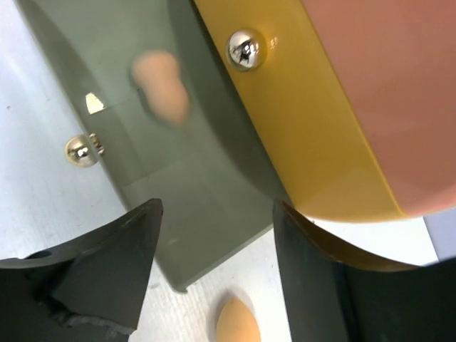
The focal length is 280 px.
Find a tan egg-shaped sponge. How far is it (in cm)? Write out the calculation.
Location: (155, 70)
Edge pixels: (145, 53), (184, 119)
Apparent size = √((184 - 145)² + (119 - 53)²) = 77 px
True size ≈ 6.4 cm
Depth = focal length · true size / apparent size = 280 · 6.4 / 77 = 23.3 cm
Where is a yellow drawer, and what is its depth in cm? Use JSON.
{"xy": [293, 97], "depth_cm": 14.6}
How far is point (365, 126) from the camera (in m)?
0.12
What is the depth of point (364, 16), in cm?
9.8
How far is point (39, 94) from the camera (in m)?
0.23
